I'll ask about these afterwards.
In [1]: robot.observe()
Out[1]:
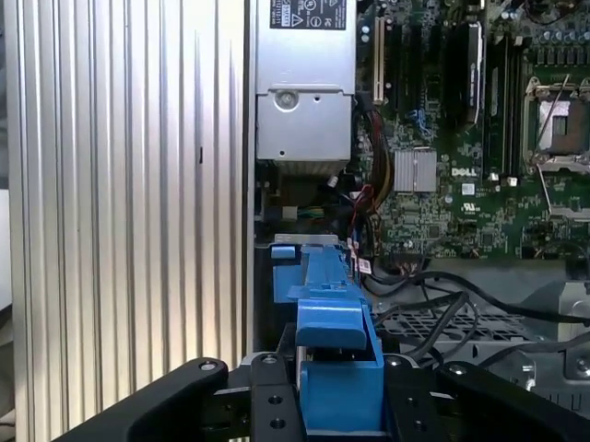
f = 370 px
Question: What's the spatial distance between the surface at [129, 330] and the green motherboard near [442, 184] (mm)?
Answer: about 380 millimeters

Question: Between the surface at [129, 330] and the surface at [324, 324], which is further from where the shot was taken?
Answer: the surface at [129, 330]

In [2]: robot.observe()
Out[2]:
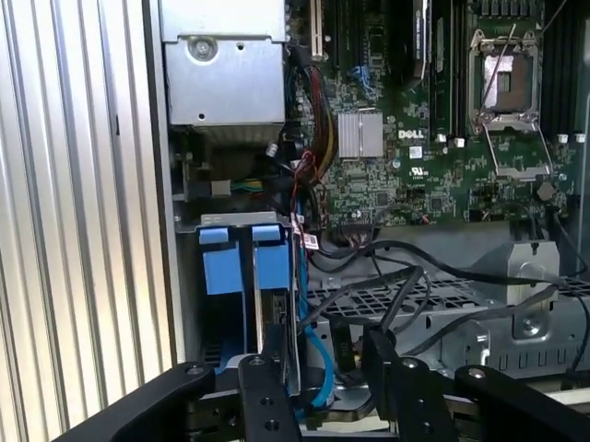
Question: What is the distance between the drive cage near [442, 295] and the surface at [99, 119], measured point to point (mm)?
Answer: about 360 millimeters

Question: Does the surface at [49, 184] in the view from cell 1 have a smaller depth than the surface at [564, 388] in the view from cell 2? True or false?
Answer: false

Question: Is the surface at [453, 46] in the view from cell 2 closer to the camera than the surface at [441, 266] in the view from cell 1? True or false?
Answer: true

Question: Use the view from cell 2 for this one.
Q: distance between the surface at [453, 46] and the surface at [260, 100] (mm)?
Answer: about 251 millimeters

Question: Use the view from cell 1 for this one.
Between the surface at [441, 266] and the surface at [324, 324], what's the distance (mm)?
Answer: about 334 millimeters

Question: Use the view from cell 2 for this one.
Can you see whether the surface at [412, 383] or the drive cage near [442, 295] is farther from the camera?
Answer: the drive cage near [442, 295]

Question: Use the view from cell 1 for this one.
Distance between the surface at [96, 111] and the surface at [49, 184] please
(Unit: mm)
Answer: about 96 millimeters

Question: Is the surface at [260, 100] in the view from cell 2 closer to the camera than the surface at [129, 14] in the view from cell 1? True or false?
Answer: true

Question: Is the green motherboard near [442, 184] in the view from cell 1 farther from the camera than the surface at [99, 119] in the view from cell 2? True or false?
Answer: true

